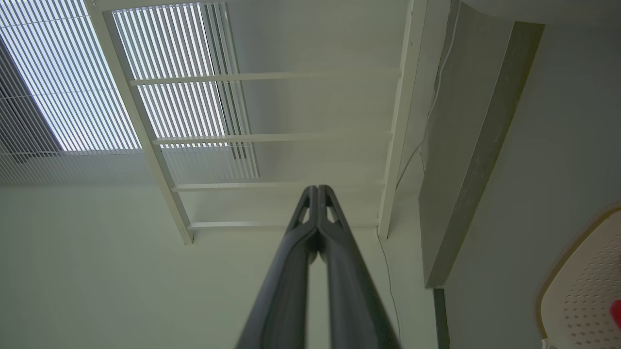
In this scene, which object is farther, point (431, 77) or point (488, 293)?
point (431, 77)

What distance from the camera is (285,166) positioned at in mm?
1094

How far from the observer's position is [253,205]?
105.9cm

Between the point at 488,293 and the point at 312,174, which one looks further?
the point at 312,174

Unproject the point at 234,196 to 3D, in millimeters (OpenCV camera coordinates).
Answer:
(-344, 104, 1071)

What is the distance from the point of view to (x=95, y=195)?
44.24 inches

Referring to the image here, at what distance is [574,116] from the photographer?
1.411 ft

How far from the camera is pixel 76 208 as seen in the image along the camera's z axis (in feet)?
3.634

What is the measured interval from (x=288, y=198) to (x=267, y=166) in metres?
0.183

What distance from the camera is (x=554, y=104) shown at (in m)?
0.473

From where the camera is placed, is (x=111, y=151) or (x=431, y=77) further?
(x=111, y=151)

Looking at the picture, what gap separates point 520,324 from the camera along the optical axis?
56.4 cm

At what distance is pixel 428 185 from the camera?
938 millimetres

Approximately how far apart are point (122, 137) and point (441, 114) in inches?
54.63

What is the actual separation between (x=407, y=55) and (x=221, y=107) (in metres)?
0.616

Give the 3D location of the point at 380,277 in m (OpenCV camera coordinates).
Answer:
(0.283, 0.427, 0.964)

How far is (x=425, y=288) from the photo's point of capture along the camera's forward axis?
0.962 metres

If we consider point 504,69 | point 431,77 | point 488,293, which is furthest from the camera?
point 431,77

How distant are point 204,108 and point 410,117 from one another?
78.0cm

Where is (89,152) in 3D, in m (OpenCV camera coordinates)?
(-1.091, -0.103, 1.126)

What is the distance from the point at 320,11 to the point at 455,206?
788 mm

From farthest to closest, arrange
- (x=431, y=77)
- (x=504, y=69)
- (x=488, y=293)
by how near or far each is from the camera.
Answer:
(x=431, y=77) → (x=488, y=293) → (x=504, y=69)

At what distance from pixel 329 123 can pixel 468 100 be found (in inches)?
19.86
